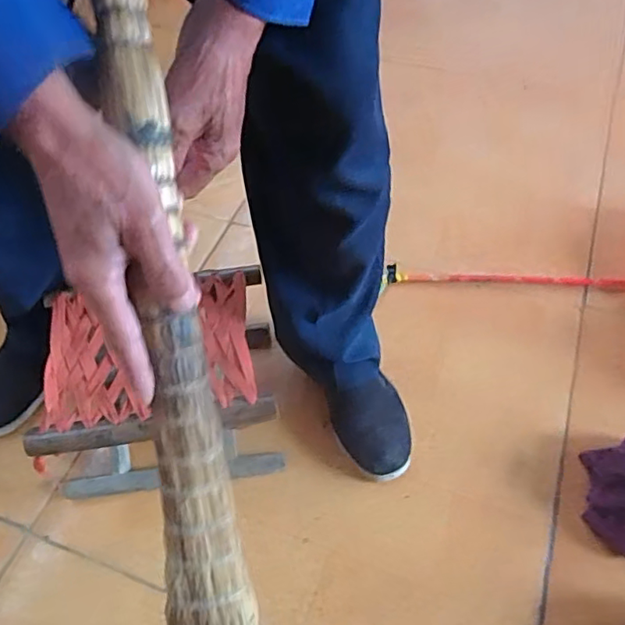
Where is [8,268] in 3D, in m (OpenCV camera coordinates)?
(-0.359, -0.049, 0.653)

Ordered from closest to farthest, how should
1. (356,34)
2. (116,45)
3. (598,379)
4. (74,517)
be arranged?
(116,45), (356,34), (74,517), (598,379)

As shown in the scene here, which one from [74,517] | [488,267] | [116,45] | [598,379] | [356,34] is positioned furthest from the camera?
[488,267]

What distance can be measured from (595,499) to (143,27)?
0.688 m

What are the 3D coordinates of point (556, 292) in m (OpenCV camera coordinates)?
(0.390, -0.027, 0.921)

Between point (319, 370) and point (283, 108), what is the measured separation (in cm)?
32.3

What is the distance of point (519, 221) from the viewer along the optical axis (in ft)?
3.508

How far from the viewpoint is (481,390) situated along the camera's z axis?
31.96 inches

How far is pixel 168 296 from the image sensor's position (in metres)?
0.328

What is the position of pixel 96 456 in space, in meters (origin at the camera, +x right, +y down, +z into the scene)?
(-0.289, 0.193, 0.717)

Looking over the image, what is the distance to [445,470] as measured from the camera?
72.5 centimetres

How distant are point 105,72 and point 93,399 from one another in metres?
0.403

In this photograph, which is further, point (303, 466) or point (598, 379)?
point (598, 379)

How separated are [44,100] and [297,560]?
55.7 cm

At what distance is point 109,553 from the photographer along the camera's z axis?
663 mm

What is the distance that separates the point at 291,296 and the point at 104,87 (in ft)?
1.156

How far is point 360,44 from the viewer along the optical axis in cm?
43.4

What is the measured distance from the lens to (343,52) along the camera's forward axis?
427mm

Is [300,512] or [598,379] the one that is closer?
[300,512]

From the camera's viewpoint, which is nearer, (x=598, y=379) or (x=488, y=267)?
(x=598, y=379)

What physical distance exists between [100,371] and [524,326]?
2.060 feet

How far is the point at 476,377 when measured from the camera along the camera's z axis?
2.720ft

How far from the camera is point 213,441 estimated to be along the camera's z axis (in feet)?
1.175
